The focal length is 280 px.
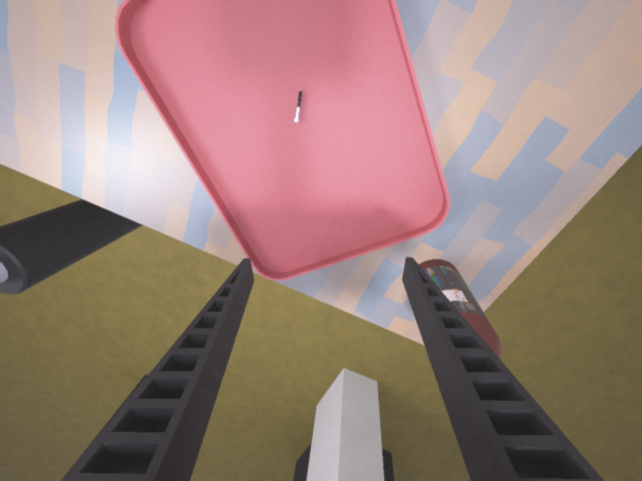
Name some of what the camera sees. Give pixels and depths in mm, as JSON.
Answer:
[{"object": "bolt", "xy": [298, 108], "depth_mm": 252}, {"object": "tray", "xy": [273, 161], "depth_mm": 280}]

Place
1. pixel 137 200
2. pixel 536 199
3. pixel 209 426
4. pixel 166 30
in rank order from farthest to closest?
pixel 209 426, pixel 137 200, pixel 536 199, pixel 166 30

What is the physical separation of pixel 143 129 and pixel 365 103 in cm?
22.4

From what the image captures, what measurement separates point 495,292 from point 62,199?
5.012ft

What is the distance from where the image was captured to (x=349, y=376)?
52.74 inches

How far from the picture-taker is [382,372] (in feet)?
4.447

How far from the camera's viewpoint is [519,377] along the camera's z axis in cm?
126.7

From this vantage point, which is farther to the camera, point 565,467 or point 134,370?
point 134,370

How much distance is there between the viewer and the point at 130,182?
0.312 meters

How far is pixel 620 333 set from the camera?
3.629 ft

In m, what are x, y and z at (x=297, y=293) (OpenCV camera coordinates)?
(-0.103, 0.229, 1.210)

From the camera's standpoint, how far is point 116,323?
142.9 centimetres

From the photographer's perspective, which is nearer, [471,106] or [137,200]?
[471,106]

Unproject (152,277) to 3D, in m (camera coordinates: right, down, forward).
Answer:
(-0.766, 0.167, 1.267)

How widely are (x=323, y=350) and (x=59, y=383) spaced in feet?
5.637

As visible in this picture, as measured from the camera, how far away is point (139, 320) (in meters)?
1.399

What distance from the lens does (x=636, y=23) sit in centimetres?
20.7

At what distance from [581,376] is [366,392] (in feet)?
3.086
